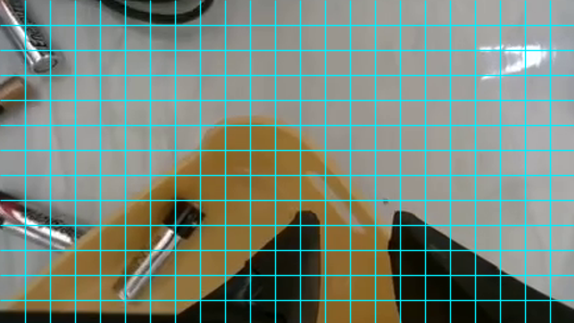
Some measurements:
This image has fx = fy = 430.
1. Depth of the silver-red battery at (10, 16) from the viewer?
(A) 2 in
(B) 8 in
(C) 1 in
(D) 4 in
(B) 8 in
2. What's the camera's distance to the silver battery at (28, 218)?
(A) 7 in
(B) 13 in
(A) 7 in
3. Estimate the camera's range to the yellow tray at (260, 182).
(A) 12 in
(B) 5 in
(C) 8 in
(C) 8 in
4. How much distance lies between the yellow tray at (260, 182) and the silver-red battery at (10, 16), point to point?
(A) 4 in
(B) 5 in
(B) 5 in
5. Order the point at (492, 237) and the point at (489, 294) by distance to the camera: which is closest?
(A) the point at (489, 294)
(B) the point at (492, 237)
(A) the point at (489, 294)
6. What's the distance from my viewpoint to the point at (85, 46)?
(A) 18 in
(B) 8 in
(B) 8 in
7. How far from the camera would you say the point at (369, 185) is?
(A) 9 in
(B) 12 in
(A) 9 in
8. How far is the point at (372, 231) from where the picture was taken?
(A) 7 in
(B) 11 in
(A) 7 in
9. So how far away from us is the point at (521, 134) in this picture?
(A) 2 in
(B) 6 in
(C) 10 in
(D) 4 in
(C) 10 in
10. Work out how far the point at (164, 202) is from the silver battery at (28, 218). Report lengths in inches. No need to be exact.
2 in.
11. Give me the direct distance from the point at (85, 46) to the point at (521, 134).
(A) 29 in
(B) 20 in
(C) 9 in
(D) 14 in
(C) 9 in
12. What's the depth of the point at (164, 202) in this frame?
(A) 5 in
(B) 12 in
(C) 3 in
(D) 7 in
(D) 7 in
